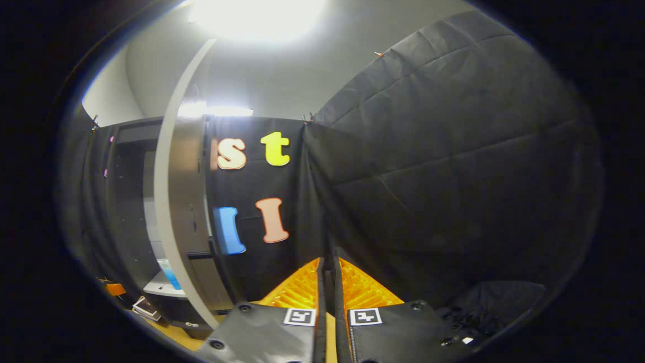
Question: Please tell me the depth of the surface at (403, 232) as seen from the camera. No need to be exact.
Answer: ~0.59 metres.

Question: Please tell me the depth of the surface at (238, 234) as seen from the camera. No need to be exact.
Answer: ~0.84 metres.

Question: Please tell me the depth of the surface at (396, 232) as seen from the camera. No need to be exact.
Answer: ~0.62 metres.

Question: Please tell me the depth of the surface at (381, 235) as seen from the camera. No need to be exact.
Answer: ~0.69 metres.

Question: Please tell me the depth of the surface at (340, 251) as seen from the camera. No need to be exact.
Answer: ~0.99 metres.

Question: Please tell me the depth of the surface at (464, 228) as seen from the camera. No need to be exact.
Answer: ~0.38 metres.

